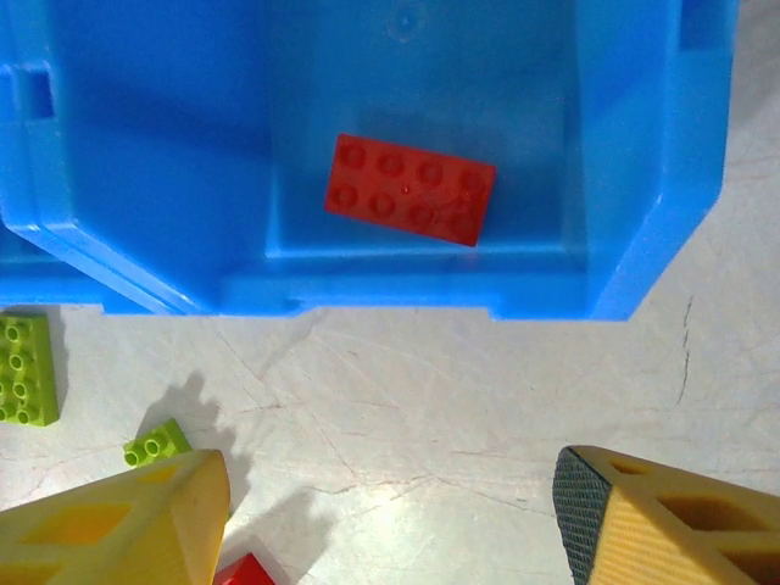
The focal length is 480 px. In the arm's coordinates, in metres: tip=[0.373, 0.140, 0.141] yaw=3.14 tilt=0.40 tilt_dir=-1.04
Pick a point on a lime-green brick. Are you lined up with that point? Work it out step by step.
Lime-green brick: pixel (28, 393)
Spot straight below the gripper: (448, 338)
Offset right in the image ≈ -0.230 m
Offset up in the image ≈ -0.036 m
Image right, in the arm's axes = (cos(yaw), sin(yaw)) = (cos(3.14), sin(3.14)) = (-1.000, 0.002)
Image up, in the arm's axes = (-sin(yaw), cos(yaw)) = (-0.002, -1.000)
Move = offset right × image right + offset up × image up = -0.230 × (-1.000, 0.002) + (-0.036) × (-0.002, -1.000) = (0.230, 0.036) m
Target = tip + move = (0.373, 0.140) + (0.230, 0.036) = (0.603, 0.176) m
Distance to move = √(0.230² + 0.036²) = 0.233 m
Lined up (within 0.02 m)? 0.233 ≥ 0.02, so no
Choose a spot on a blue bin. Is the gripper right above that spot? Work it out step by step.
Blue bin: pixel (168, 133)
Spot straight below the gripper: (448, 338)
Offset right in the image ≈ -0.080 m
Offset up in the image ≈ 0.079 m
Image right, in the arm's axes = (cos(yaw), sin(yaw)) = (cos(3.14), sin(3.14)) = (-1.000, 0.002)
Image up, in the arm's axes = (-sin(yaw), cos(yaw)) = (-0.002, -1.000)
Move = offset right × image right + offset up × image up = -0.080 × (-1.000, 0.002) + 0.079 × (-0.002, -1.000) = (0.080, -0.079) m
Target = tip + move = (0.373, 0.140) + (0.080, -0.079) = (0.453, 0.061) m
Distance to move = √(0.080² + (-0.079)²) = 0.112 m
Lined up (within 0.02 m)? 0.112 ≥ 0.02, so no
